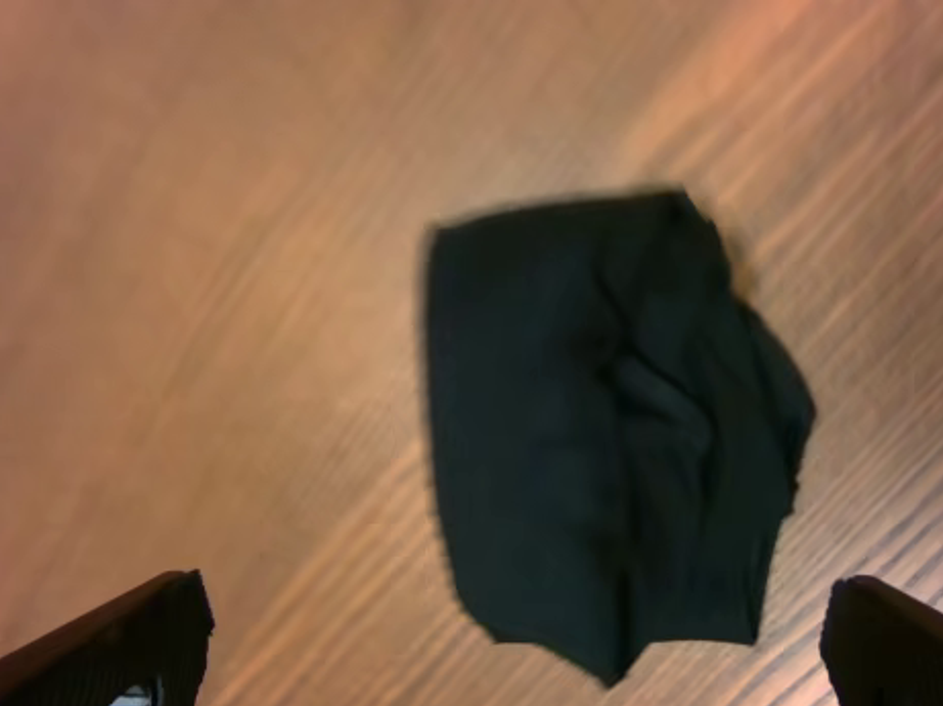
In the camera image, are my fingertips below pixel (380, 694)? No.
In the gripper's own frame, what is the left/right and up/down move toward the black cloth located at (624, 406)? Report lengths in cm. Aligning the claw with the black cloth located at (624, 406) in the end effector's frame takes 4.2 cm to the right and 5.3 cm down.
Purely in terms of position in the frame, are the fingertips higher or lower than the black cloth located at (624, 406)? In the frame, the fingertips appear lower than the black cloth located at (624, 406).
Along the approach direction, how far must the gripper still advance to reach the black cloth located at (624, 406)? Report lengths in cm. The approach-axis offset between the TCP and the black cloth located at (624, 406) is 16.2 cm.
